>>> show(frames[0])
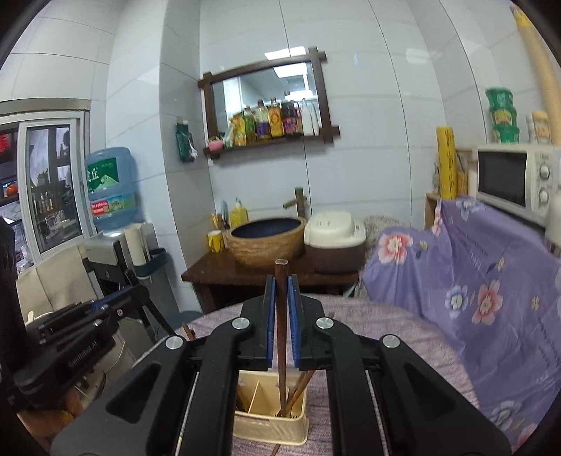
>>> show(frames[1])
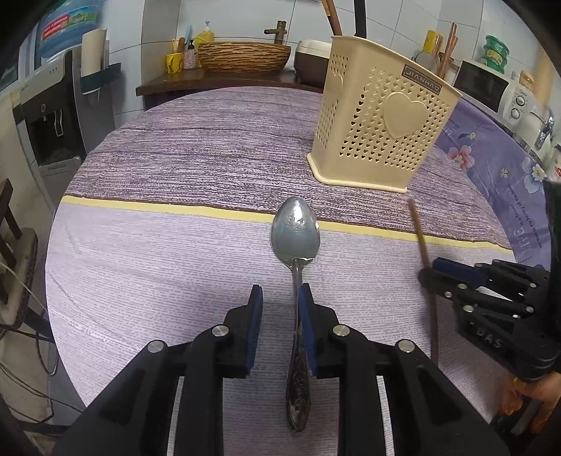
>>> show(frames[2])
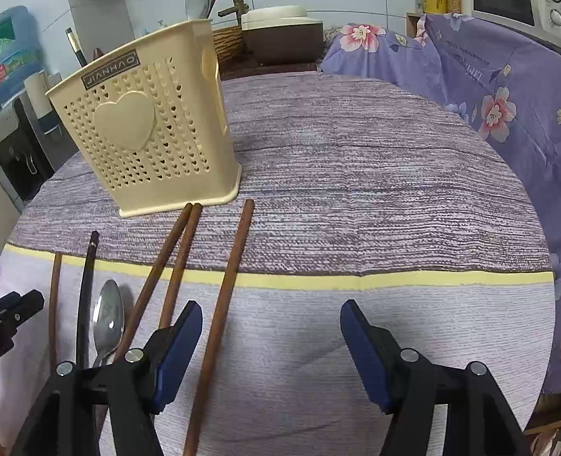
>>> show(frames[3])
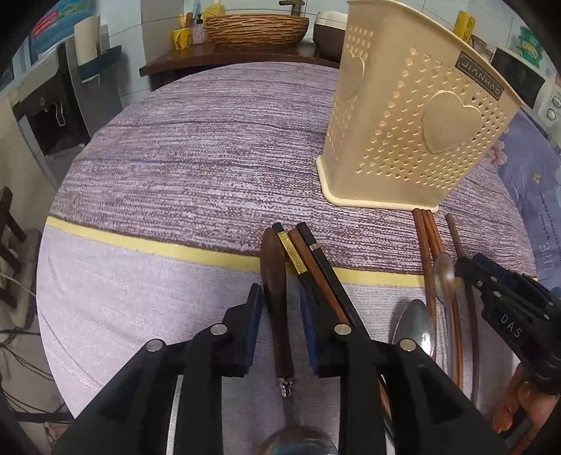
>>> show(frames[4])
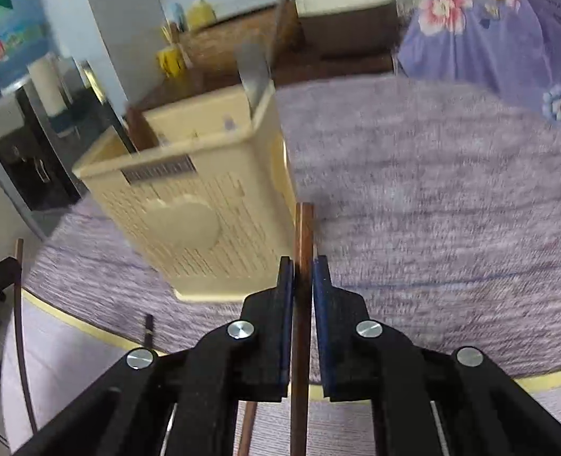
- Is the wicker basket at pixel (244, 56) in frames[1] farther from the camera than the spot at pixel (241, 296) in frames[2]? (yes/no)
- yes
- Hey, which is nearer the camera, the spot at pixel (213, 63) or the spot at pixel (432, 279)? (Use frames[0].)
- the spot at pixel (432, 279)
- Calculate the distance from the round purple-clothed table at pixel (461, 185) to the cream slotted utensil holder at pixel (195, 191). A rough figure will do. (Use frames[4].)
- 25 cm
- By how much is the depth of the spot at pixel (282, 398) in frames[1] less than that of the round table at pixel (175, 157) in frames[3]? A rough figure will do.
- 9 cm
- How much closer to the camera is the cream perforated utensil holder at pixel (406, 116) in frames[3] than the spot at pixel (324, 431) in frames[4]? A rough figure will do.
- 9 cm
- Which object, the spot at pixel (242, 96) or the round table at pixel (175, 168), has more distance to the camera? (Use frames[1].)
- the spot at pixel (242, 96)
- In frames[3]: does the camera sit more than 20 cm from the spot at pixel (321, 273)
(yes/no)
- no
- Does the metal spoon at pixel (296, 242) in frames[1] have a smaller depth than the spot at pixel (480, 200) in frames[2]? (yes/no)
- yes
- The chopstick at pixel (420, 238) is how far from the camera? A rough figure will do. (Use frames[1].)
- 19 cm
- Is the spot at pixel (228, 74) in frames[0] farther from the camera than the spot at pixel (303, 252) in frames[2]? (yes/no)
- yes
